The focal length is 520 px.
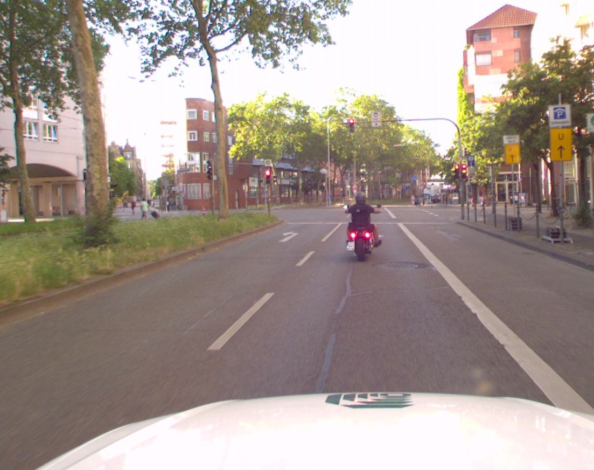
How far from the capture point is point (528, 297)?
7.24 m

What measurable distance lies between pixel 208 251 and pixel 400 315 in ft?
30.2

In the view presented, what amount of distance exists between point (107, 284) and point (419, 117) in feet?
76.7

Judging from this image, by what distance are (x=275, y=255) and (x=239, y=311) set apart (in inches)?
254

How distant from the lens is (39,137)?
5327 cm

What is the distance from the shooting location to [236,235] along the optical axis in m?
18.9

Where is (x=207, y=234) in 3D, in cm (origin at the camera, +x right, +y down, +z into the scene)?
(-273, -6, 1731)

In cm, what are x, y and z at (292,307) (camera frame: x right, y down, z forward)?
(-1, 97, 736)

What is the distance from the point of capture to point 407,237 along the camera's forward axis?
1804 cm

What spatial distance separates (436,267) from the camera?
34.6ft

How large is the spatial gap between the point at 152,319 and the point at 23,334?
4.48 ft

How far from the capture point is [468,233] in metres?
19.3

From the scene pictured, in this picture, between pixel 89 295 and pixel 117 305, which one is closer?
pixel 117 305

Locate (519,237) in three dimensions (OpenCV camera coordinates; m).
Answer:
(6.95, 0.10, 15.48)

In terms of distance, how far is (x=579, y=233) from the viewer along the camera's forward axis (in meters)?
15.6

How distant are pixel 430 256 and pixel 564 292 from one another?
194 inches

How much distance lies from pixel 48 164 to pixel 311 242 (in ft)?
149

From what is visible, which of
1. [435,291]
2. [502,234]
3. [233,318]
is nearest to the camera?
[233,318]

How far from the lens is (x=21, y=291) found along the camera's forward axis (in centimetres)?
800

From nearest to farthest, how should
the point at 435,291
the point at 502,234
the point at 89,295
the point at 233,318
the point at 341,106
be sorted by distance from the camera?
the point at 233,318 → the point at 435,291 → the point at 89,295 → the point at 502,234 → the point at 341,106

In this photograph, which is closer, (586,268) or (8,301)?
(8,301)

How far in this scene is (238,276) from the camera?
10391mm

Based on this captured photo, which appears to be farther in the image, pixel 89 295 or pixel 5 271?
pixel 89 295
